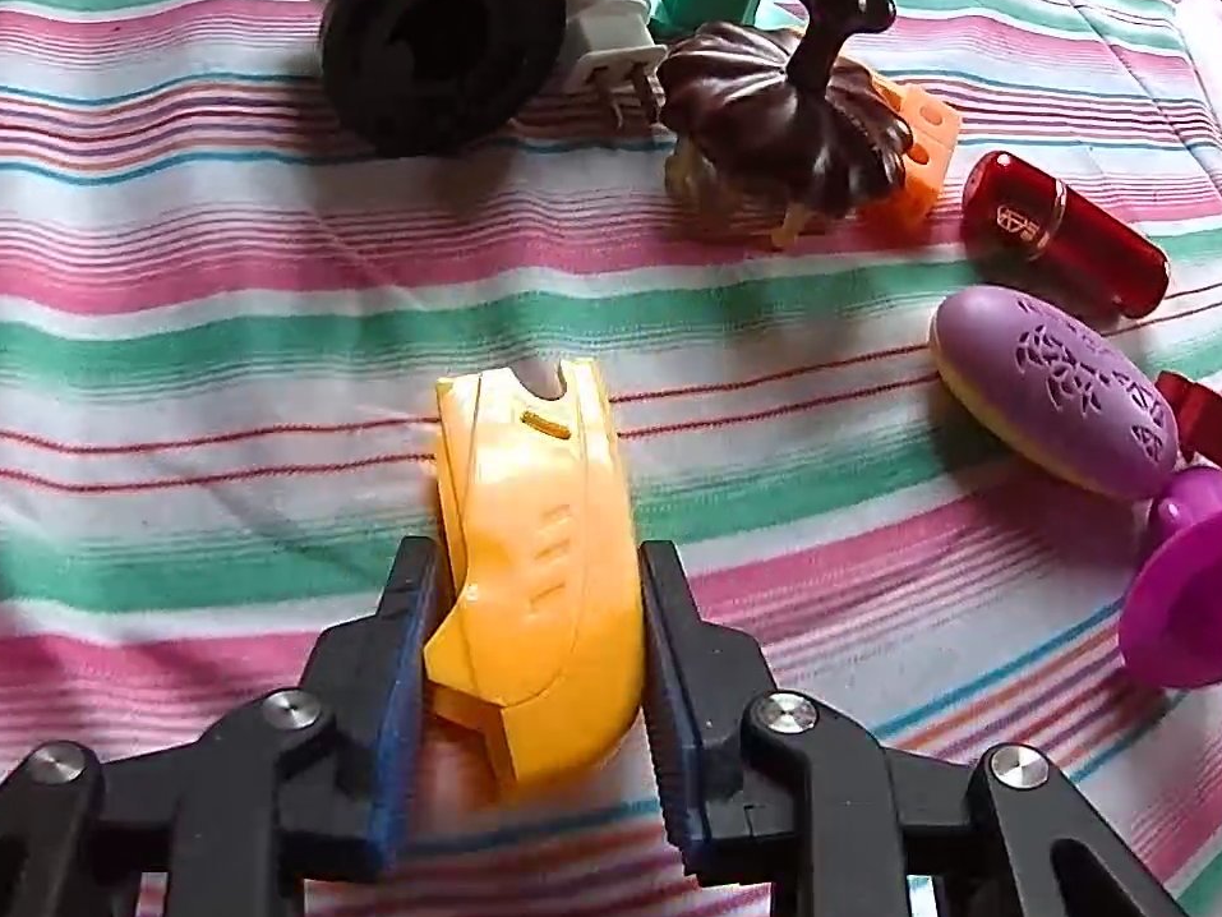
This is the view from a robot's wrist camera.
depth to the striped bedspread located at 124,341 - 145 millimeters.
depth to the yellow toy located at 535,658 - 96 millimeters.
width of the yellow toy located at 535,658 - 26 millimeters.
